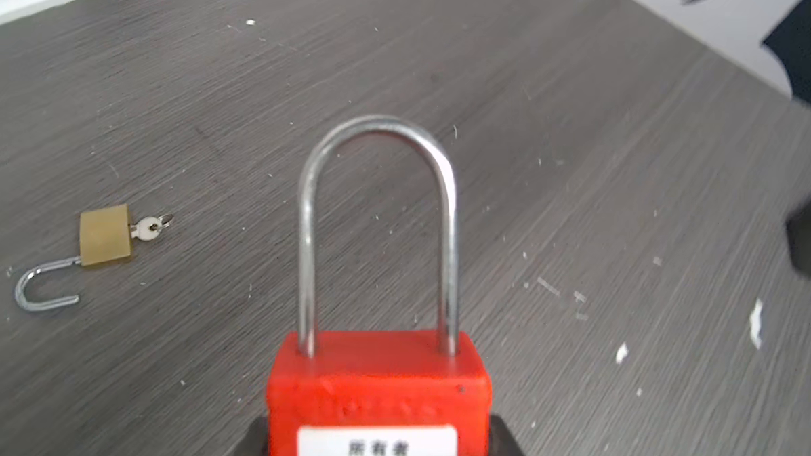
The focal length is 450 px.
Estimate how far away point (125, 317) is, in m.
0.27
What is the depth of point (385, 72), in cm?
41.4
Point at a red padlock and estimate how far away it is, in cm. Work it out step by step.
Position in the image: (377, 401)
Edges: (274, 363), (482, 363)
Span in the image = 482 − 274 = 208 px
True span ≈ 3.8 cm
Distance from the camera = focal length × true span ÷ span in the image = 450 × 3.8 ÷ 208 = 8.2 cm
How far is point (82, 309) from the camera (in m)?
0.27
